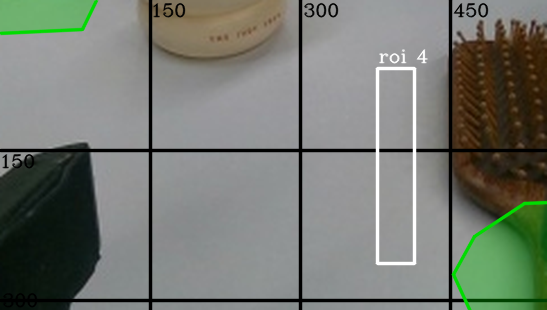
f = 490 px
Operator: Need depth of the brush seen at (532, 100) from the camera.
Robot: 24.7 cm
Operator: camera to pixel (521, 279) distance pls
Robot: 20.8 cm
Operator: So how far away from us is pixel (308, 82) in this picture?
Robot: 30.1 cm
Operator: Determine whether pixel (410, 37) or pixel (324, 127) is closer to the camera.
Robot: pixel (324, 127)
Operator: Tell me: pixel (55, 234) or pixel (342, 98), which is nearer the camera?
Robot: pixel (55, 234)
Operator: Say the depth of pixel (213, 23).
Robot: 29.6 cm
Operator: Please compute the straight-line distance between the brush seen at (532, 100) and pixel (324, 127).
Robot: 10.6 cm
